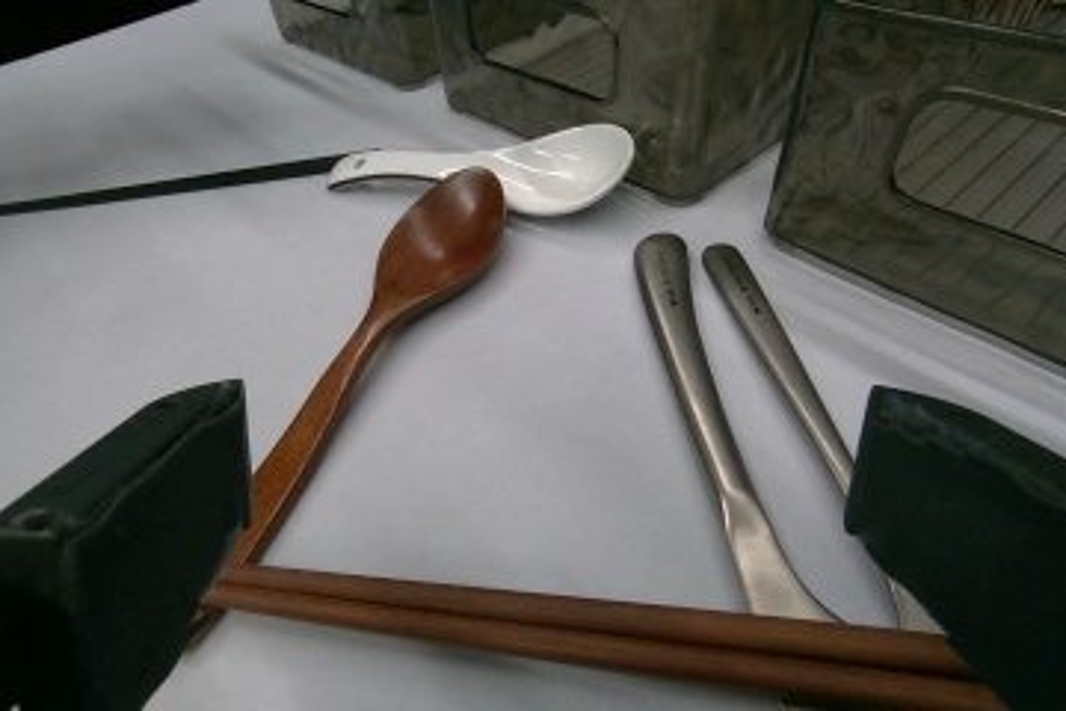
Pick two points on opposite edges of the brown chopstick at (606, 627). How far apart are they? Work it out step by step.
Actual span ≈ 1.2 cm
Opposite edges: (602, 664), (609, 603)
Span in pixels = sqrt((609 - 602)^2 + (664 - 603)^2) = 61 px
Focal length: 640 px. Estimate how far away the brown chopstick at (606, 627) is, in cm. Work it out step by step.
Depth = focal length * actual span / span in pixels = 640 * 1.2 / 61 = 12.6 cm
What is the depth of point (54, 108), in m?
0.40
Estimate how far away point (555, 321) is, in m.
0.21
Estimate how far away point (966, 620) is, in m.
0.07
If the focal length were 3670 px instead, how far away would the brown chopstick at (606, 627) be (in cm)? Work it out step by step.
Depth = focal length * actual span / span in pixels = 3670 * 1.2 / 61 = 72.2 cm
